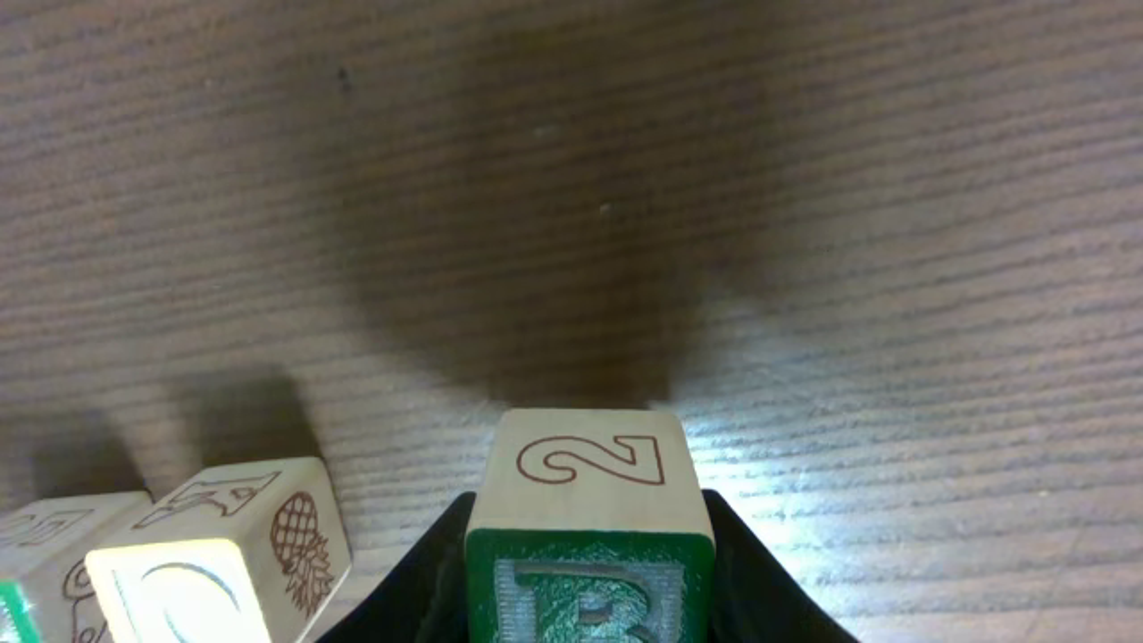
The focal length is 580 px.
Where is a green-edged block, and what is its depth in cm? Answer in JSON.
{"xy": [565, 586], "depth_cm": 7.2}
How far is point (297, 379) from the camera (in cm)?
12.2
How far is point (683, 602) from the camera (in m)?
0.072
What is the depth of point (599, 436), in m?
0.091
